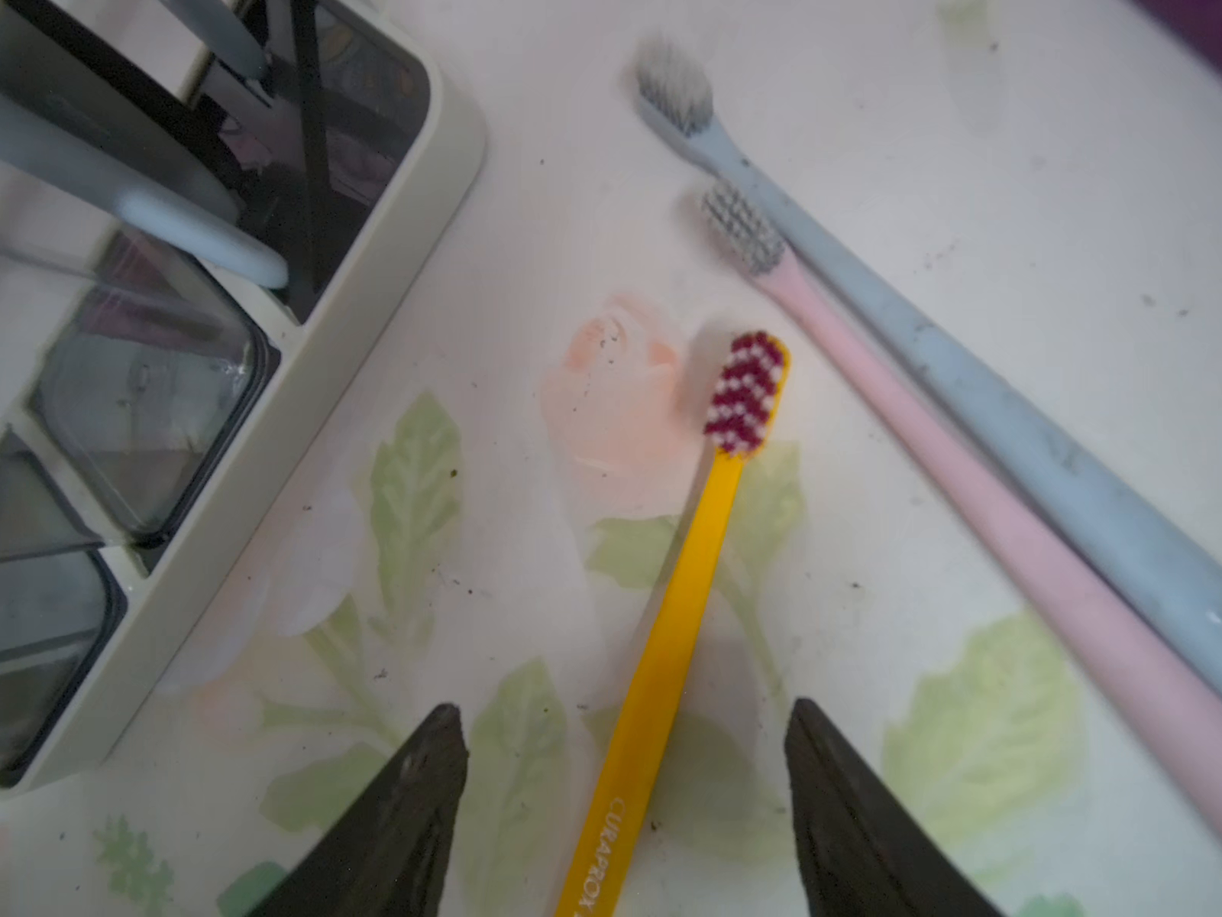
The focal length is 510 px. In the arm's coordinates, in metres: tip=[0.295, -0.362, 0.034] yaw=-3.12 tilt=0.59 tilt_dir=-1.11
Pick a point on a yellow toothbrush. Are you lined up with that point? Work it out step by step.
Yellow toothbrush: pixel (674, 627)
Going straight down, the gripper lands at: (651, 696)
Gap right in the image ~ 0.005 m
Gap up in the image ~ 0.014 m
Image right, in the arm's axes = (cos(yaw), sin(yaw)) = (cos(-3.12), sin(-3.12)) = (-1.000, -0.022)
Image up, in the arm's axes = (-sin(yaw), cos(yaw)) = (0.022, -1.000)
Move = gap right * image right + gap up * image up = 0.005 * (-1.000, -0.022) + 0.014 * (0.022, -1.000) = (-0.005, -0.014) m
Target = tip + move = (0.295, -0.362) + (-0.005, -0.014) = (0.290, -0.376) m
Length of the move = sqrt((-0.005)**2 + (-0.014)**2) = 0.015 m
Lined up (within 0.02 m)? 0.015 < 0.02, so yes
